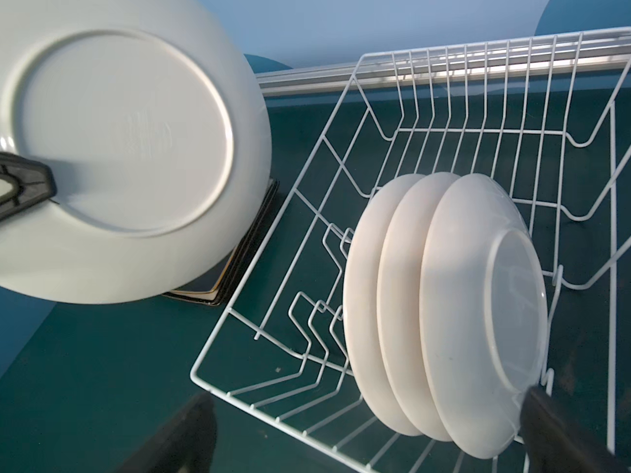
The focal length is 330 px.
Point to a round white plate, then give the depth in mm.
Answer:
[118,127], 204 mm

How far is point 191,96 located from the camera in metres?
0.22

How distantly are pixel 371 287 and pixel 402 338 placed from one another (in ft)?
0.12

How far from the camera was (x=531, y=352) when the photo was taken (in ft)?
0.78

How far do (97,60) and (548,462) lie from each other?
0.26 m

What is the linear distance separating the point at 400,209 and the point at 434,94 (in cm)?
36.9

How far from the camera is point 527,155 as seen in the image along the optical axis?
39.6 cm

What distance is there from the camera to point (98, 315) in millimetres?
608

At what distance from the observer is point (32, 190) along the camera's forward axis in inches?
6.96

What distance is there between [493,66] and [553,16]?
0.310ft

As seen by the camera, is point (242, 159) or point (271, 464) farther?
point (271, 464)

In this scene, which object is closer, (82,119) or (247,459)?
(82,119)

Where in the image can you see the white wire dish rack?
(629, 35)

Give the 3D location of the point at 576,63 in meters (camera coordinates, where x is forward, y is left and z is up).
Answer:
(0.345, -0.316, 0.196)

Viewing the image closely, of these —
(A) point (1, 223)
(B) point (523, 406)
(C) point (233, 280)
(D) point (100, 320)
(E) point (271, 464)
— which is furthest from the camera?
(D) point (100, 320)

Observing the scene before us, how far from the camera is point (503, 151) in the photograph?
16.25 inches

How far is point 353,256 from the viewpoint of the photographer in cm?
22.5

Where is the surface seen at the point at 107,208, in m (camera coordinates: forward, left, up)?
(0.209, 0.118, 0.016)

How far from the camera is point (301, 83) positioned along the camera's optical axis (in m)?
0.59
